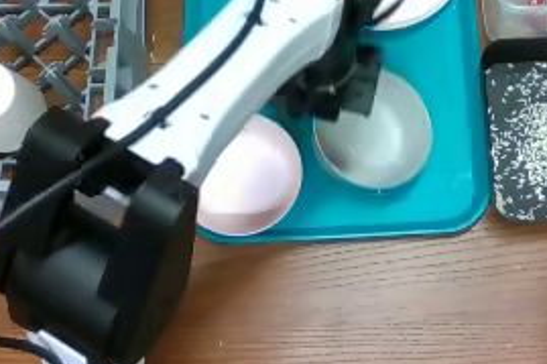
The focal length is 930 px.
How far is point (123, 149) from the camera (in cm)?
47.4
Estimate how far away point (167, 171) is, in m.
0.46
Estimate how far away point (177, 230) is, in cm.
45.0
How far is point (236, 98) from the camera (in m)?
0.51
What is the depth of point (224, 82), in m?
0.51
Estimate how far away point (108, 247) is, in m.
0.49
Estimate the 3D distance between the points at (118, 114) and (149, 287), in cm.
9.0
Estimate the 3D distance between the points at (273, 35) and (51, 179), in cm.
15.3
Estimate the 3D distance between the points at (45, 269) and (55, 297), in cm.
1.6
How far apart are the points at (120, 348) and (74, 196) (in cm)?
9.5
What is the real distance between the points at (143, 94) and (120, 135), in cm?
3.2
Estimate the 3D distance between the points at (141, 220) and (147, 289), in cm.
3.7
